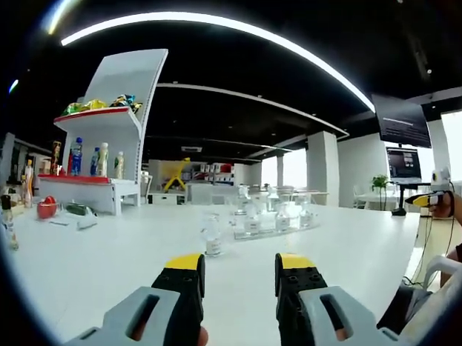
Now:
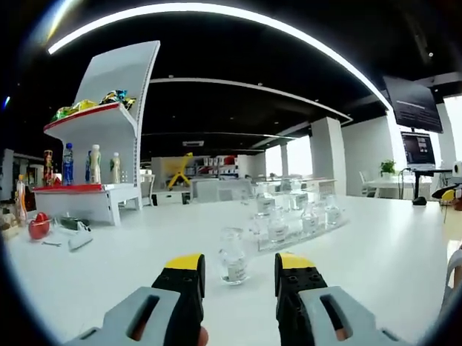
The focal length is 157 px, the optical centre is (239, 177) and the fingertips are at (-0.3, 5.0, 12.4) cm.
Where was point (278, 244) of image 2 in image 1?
[251, 236]
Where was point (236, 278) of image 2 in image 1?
[212, 251]
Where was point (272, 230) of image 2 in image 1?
[247, 224]
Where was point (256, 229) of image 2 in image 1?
[234, 222]
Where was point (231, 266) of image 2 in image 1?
[208, 242]
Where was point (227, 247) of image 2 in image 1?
[208, 227]
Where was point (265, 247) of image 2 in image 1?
[240, 237]
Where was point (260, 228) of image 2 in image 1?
[238, 222]
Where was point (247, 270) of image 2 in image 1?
[222, 247]
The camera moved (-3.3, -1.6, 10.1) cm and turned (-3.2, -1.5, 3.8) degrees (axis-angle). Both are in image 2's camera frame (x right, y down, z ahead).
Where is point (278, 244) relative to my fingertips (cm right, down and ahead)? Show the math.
Same point in image 1: (251, 236)
Lens distortion: too large to triangulate
Estimated depth ~ 33.4 cm
Right of the camera ~ 9.1 cm
Down from the camera ~ 15.6 cm
From the fingertips = (right, down, depth) - fingertips = (9.1, 15.6, 33.4) - (-0.3, 5.0, 12.4) = (9.4, 10.6, 21.0) cm
Between the fingers? no
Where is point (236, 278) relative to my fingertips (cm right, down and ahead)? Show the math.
Same point in image 1: (212, 251)
Lens distortion: too large to triangulate
Estimated depth ~ 21.0 cm
Right of the camera ~ -0.5 cm
Down from the camera ~ 15.7 cm
From the fingertips = (right, down, depth) - fingertips = (-0.5, 15.7, 21.0) - (-0.3, 5.0, 12.4) = (-0.2, 10.7, 8.6) cm
Between the fingers? no
